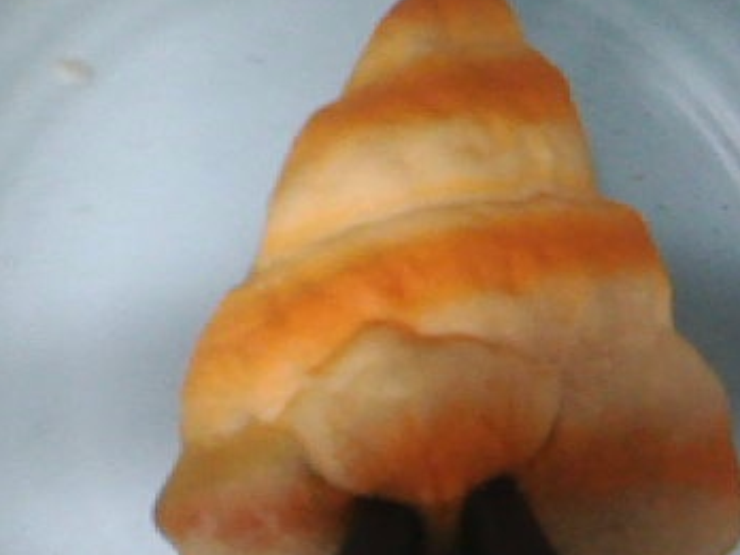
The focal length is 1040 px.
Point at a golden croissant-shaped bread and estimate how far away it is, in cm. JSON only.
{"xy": [449, 322], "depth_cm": 11.6}
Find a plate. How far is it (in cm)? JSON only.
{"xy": [39, 166], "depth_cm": 18.6}
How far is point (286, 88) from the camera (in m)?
0.194
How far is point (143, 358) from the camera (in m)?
0.191
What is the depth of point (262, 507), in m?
0.115
